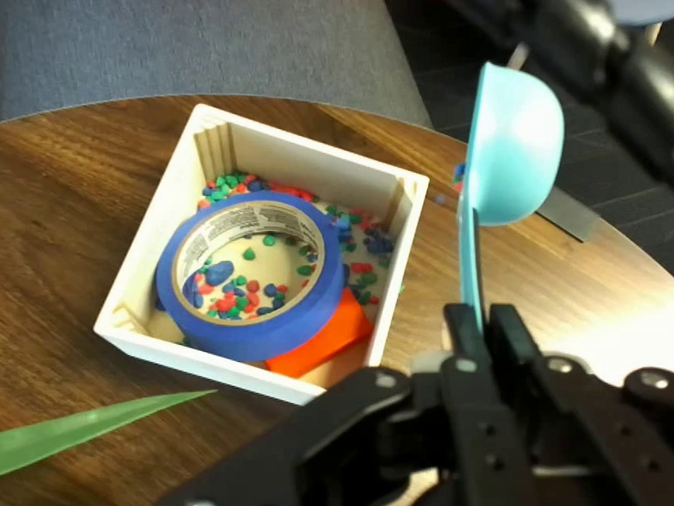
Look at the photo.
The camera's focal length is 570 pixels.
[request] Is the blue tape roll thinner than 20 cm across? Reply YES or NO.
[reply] YES
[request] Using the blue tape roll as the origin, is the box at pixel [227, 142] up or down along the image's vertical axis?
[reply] up
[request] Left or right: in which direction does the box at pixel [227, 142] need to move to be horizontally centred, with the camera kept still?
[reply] right
